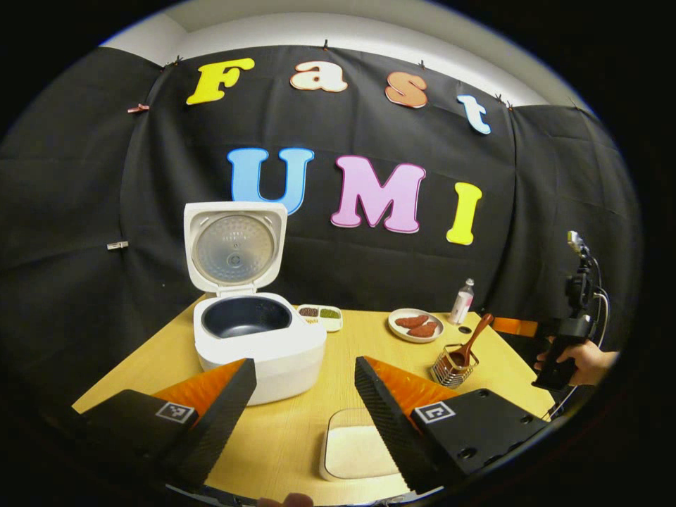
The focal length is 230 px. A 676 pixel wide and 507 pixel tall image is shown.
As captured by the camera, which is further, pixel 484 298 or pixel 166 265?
pixel 484 298

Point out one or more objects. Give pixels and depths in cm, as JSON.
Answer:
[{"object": "white rice cooker", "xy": [258, 338], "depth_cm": 32.9}, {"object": "holder", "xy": [448, 366], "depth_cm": 42.3}]

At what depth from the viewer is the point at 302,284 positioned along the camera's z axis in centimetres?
84.1

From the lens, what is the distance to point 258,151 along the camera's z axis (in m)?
0.699

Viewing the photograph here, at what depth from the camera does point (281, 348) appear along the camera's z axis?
0.318 metres

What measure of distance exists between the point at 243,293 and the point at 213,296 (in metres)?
0.088

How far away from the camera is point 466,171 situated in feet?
2.739

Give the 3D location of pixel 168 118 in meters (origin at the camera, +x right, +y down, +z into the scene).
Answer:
(-0.665, -0.659, 0.570)

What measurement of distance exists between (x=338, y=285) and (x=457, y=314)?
490 millimetres

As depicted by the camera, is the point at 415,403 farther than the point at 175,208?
No

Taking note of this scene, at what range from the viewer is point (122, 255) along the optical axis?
62.3 cm

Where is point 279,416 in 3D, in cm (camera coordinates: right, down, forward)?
(-9.6, 35.7, 31.4)

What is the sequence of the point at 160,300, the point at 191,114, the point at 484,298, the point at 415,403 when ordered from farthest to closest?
the point at 484,298, the point at 160,300, the point at 191,114, the point at 415,403

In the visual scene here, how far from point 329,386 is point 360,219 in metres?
0.624

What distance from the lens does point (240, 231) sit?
1.573 feet

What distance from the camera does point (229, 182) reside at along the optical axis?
711 millimetres

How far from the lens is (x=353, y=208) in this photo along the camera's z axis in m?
0.800

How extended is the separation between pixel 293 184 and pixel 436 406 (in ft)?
2.589
